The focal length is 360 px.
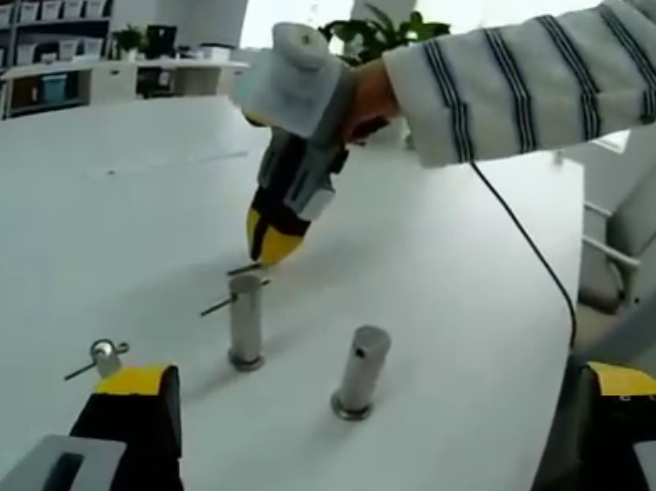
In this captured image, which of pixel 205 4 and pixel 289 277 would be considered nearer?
pixel 289 277

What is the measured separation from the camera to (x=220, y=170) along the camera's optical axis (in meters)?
0.520

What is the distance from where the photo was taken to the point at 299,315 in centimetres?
28.0

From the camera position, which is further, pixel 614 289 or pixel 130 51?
pixel 130 51

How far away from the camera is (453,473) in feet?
0.559

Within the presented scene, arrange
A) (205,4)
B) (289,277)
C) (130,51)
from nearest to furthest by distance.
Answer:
(289,277)
(130,51)
(205,4)

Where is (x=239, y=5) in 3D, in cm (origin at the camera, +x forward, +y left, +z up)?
(371.7, 125.7, 303.9)

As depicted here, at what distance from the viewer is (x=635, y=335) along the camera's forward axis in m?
0.202

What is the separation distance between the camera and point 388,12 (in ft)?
7.853

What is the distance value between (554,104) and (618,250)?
1.162m

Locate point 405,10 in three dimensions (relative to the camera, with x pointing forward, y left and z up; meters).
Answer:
(2.293, -0.564, 1.843)

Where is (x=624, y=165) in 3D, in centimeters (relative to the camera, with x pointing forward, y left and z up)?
(159.9, -184.7, 47.1)

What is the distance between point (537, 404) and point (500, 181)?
26.37 inches

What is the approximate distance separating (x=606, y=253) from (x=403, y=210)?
2.640 feet

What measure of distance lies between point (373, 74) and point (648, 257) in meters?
1.127

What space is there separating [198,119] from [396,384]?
2.520ft

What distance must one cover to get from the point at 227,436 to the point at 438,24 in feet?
2.912

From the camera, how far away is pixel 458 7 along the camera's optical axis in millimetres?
2052

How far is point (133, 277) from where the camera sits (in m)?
0.277

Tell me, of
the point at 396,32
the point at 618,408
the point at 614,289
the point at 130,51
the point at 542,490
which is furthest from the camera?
the point at 130,51

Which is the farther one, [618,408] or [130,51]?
[130,51]

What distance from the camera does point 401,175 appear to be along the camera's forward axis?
0.653 metres

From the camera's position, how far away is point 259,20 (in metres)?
3.554
